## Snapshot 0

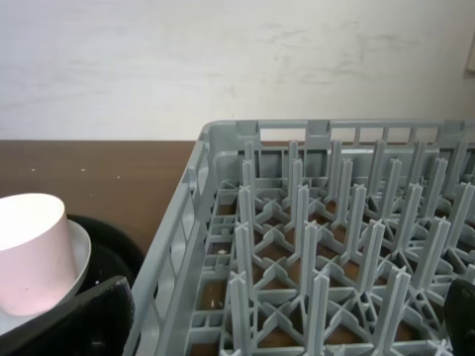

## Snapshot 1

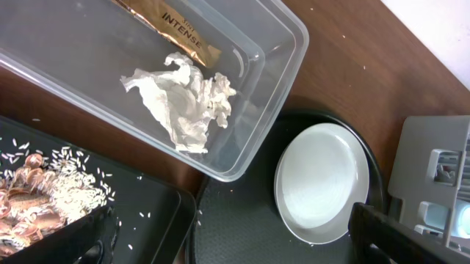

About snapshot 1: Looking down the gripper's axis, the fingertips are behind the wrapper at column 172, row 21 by 22.6 centimeters.
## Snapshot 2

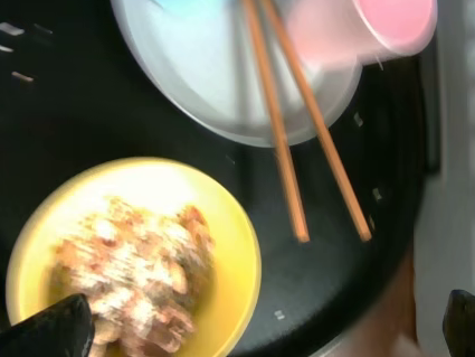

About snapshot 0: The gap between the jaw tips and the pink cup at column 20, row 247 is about 23.7 centimeters.
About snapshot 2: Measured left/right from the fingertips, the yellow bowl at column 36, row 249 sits 11.2 centimeters left.
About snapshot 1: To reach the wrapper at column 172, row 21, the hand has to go left.
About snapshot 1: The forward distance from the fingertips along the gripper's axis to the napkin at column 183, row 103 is 18.4 centimeters.
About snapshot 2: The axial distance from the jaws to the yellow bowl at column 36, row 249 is 7.0 centimeters.
